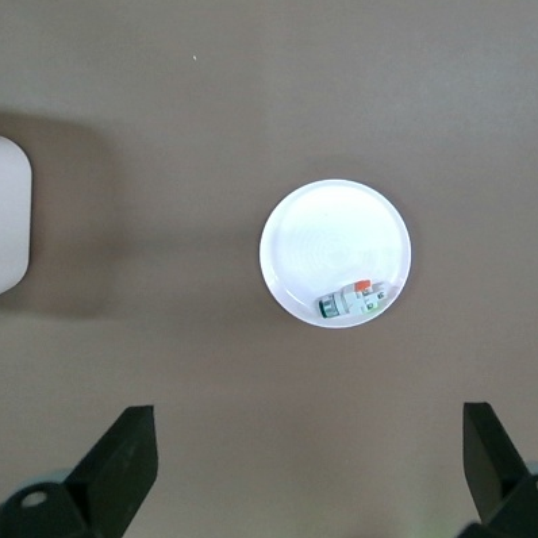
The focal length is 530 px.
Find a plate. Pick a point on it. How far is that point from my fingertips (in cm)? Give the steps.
Where the fingertips would meet: pixel (309, 414), depth ≈ 16.4 cm
Plate: pixel (329, 237), depth ≈ 65.2 cm
Forward = object depth − fingertip depth = 65.2 − 16.4 = 48.8 cm
Right of the fingertips ≈ -0.7 cm
Down from the fingertips ≈ -4.3 cm
Straight-line distance = √(forward² + right² + down²) = √(48.8² + (-0.7)² + (-4.3)²) = 49.0 cm
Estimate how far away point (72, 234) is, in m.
0.663
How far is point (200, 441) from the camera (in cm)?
69.7
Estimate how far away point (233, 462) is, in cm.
70.1
